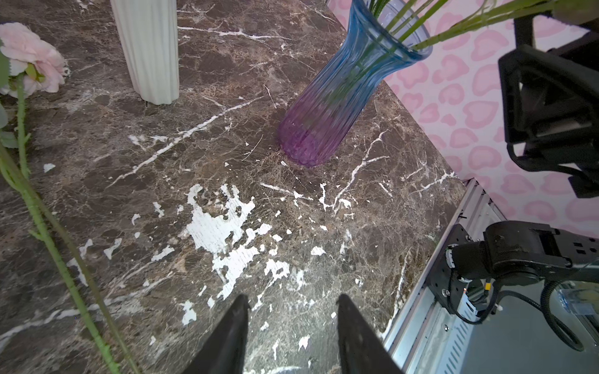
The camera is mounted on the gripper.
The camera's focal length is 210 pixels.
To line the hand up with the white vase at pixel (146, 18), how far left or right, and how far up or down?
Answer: Move 0.147 meters to the left and 0.134 meters up.
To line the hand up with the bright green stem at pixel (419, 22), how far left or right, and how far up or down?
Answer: Move 0.105 meters to the right and 0.123 meters up.
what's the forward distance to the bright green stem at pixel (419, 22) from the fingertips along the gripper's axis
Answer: Looks like 0.150 meters.
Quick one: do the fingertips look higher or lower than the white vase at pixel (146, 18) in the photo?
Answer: The fingertips are lower in the photo.
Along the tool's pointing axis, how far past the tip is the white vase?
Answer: Something like 0.198 meters.
